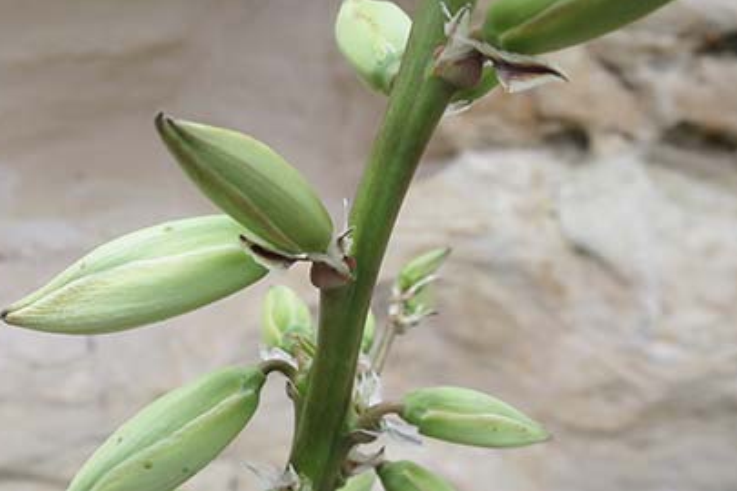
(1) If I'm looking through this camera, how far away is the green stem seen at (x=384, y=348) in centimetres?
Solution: 38.6
